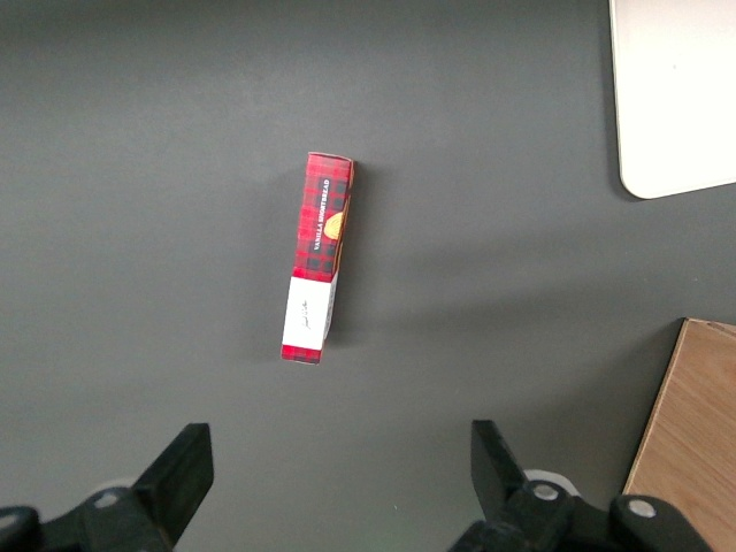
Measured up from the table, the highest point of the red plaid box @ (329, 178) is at 102 millimetres.
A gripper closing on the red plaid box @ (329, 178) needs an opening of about 43 millimetres.
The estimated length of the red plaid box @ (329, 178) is 205 millimetres.
